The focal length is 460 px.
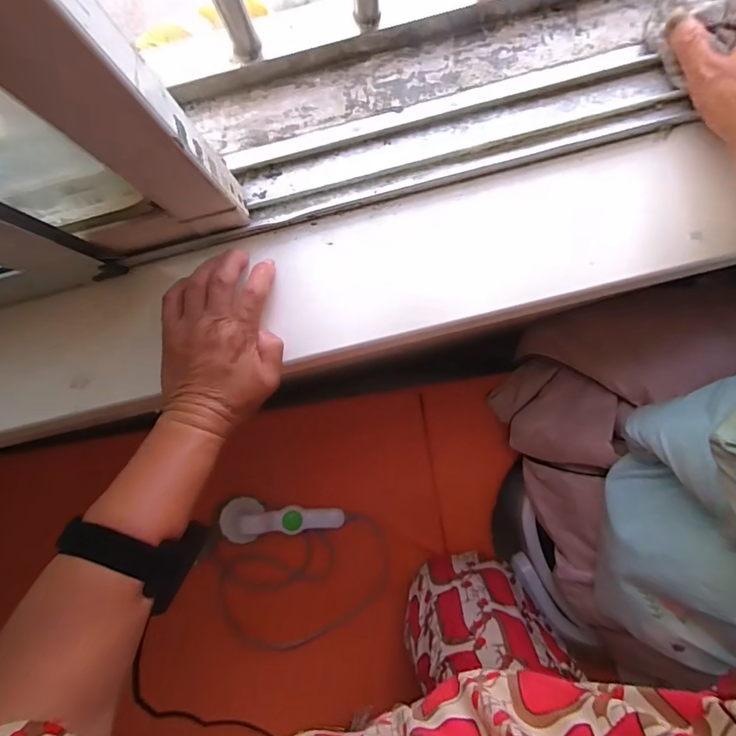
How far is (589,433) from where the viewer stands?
0.611 meters

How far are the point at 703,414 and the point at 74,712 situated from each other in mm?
543

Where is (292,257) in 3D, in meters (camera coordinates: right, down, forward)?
(-0.064, -0.093, 0.390)

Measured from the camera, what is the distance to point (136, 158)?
261mm

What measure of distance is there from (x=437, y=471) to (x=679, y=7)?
2.023 feet

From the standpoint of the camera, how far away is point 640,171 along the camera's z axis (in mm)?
365

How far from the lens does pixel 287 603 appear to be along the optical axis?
2.595 ft

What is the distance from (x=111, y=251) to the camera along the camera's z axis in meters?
0.362

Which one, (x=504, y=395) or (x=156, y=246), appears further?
(x=504, y=395)

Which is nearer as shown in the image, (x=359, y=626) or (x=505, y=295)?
(x=505, y=295)

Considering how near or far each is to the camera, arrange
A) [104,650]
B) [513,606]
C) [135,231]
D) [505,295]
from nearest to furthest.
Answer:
[104,650]
[135,231]
[505,295]
[513,606]

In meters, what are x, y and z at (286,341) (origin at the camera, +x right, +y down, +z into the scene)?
(-0.070, -0.023, 0.400)

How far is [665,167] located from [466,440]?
1.582 ft

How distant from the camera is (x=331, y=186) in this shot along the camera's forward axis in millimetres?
389

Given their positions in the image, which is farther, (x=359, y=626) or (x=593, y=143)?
(x=359, y=626)

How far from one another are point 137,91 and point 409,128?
23.8cm

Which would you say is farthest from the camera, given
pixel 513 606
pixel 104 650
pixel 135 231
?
pixel 513 606

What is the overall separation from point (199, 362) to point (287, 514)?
0.461 metres

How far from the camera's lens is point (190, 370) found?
1.188 feet

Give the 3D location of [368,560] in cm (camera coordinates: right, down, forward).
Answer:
(0.1, 32.2, 77.5)

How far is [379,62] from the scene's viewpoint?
40.1 cm

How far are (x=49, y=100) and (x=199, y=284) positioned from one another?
15.9cm

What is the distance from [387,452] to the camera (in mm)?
765
